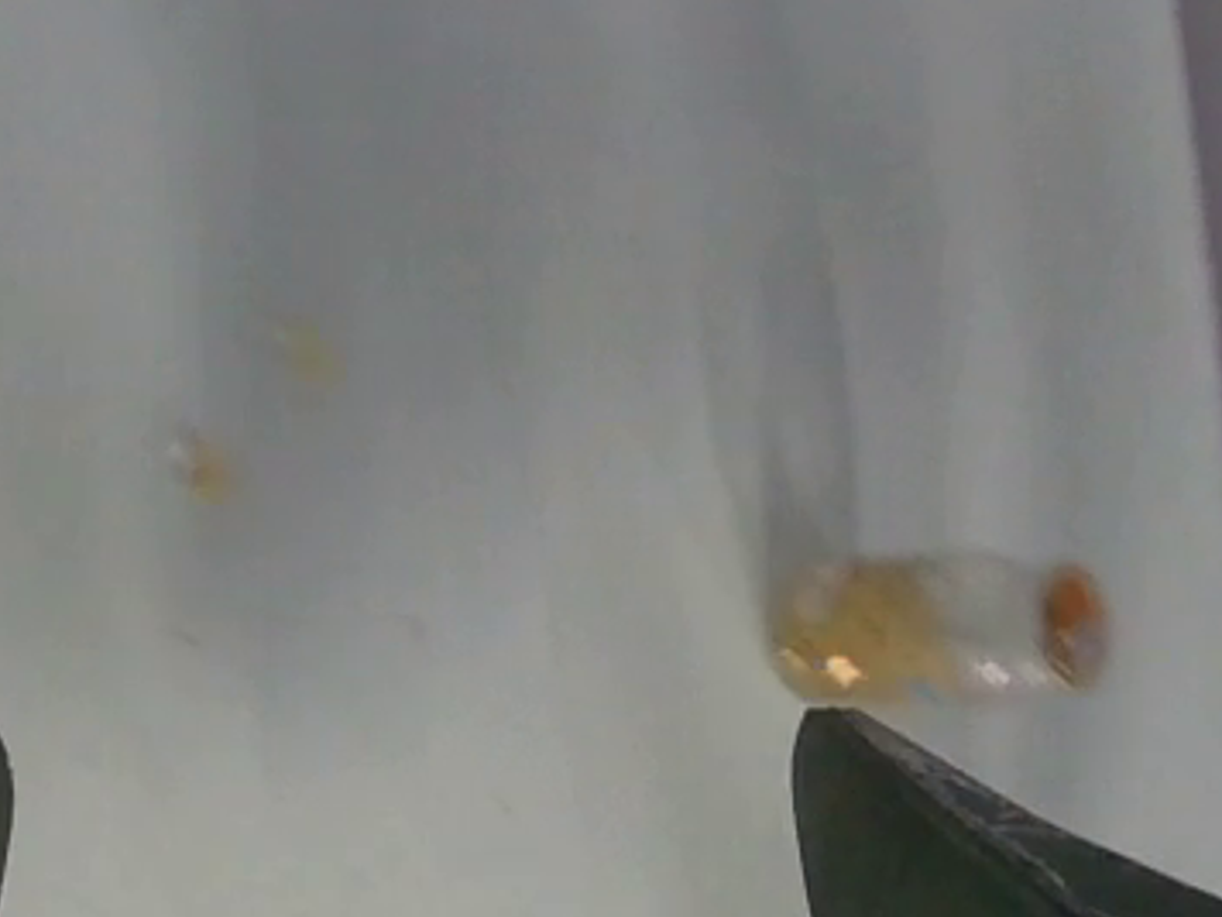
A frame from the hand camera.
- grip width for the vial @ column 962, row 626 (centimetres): 4.5
